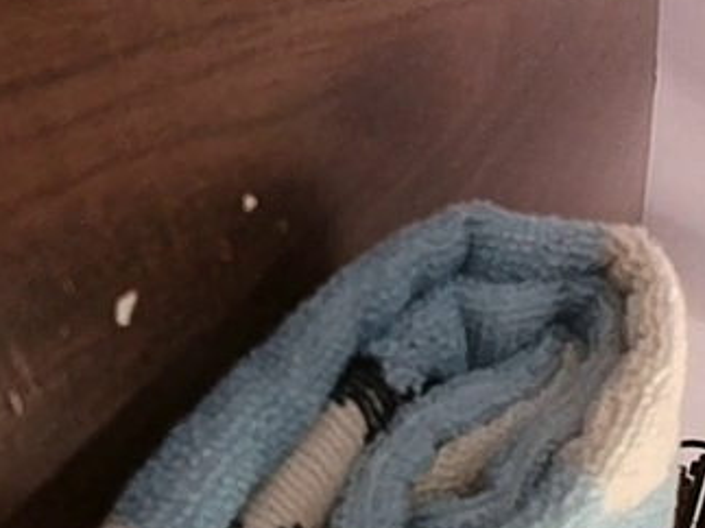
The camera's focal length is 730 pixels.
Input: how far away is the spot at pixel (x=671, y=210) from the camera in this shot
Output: 52.9cm.
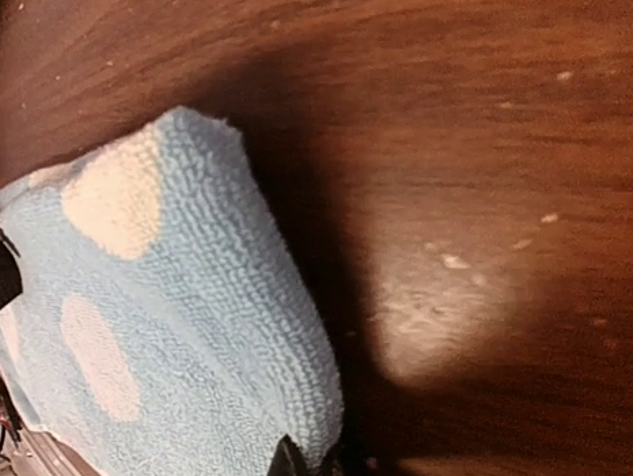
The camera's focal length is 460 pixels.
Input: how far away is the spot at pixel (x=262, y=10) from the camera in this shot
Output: 7.9cm.
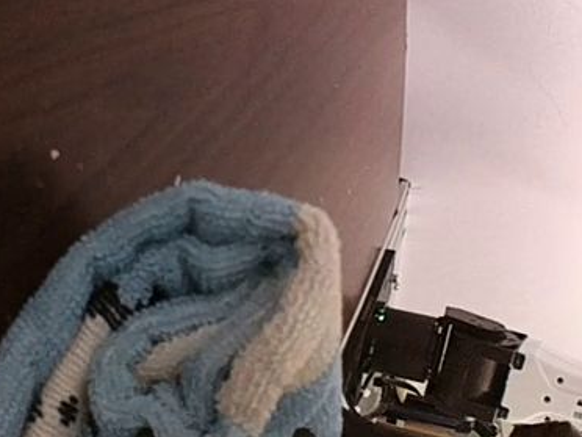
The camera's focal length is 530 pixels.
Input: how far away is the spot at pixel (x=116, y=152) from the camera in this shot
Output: 11.3cm.
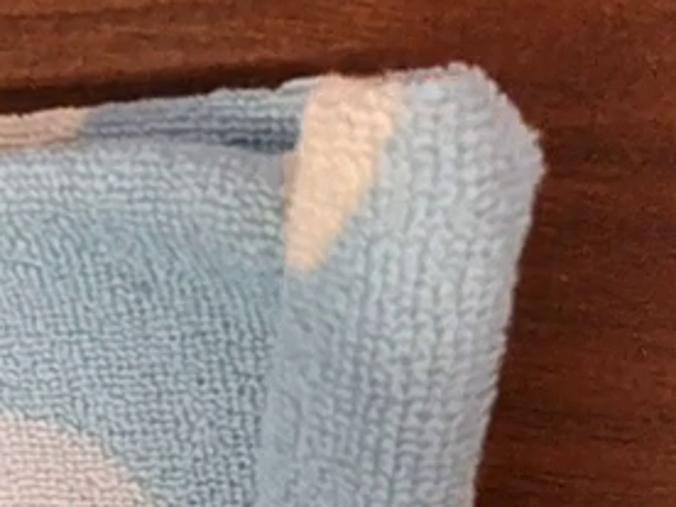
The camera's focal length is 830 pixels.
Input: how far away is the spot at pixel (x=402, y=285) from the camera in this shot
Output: 8.3cm.
